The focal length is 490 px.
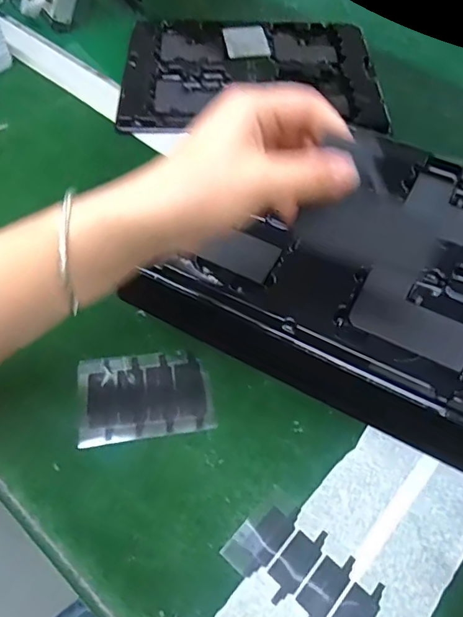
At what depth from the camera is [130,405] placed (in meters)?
0.352

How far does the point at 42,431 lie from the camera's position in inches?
13.44

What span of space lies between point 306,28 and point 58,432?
566 millimetres

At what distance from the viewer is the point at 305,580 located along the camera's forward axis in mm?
293

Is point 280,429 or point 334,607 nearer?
point 334,607

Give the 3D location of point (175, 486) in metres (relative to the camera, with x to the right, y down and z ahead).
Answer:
(-0.036, 0.116, 0.320)

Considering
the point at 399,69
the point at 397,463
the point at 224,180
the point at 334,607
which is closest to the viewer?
the point at 224,180

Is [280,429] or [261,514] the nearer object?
[261,514]

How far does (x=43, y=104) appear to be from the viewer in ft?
1.801

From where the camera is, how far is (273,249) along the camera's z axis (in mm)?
346

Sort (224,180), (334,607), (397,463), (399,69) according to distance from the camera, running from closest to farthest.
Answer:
(224,180)
(334,607)
(397,463)
(399,69)

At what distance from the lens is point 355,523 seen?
312 mm

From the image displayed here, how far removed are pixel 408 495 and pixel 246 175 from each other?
231 mm

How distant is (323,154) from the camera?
0.820 ft

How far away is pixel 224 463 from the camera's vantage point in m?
0.331

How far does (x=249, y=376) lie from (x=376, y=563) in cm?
14.7

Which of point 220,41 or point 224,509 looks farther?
point 220,41

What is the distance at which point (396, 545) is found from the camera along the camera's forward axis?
12.03 inches

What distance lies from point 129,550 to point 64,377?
131mm

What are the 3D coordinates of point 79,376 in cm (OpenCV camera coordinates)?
(-11.2, 5.0, 36.2)

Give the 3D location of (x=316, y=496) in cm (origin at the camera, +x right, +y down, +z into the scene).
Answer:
(5.6, 12.3, 32.0)

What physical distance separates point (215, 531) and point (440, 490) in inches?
5.94

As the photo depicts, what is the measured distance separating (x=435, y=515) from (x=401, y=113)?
412 millimetres
